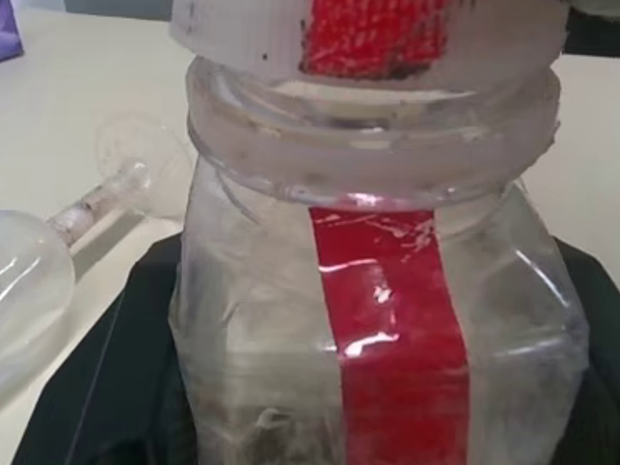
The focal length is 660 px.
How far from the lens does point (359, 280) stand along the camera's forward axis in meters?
0.061

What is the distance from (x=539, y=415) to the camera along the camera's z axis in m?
0.064

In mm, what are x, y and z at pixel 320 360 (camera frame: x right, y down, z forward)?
(1, 11, 59)

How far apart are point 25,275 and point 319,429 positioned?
0.237m

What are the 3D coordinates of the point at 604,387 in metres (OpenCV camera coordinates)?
(0.027, 0.014, 0.062)

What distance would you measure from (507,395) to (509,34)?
0.032 meters

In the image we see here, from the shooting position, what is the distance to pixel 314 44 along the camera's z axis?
5.6 centimetres

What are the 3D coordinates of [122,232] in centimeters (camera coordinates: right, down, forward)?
(-10.1, 0.0, 35.6)

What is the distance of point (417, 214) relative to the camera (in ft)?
0.205

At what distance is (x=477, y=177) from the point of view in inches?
2.43

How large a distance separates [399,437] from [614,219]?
1.047ft

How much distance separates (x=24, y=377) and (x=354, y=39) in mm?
267

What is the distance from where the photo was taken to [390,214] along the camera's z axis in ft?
0.204

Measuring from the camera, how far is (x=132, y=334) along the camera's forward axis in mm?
68

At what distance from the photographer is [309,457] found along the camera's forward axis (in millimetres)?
63

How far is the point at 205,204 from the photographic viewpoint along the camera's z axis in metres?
0.069

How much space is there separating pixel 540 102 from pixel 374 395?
31 millimetres
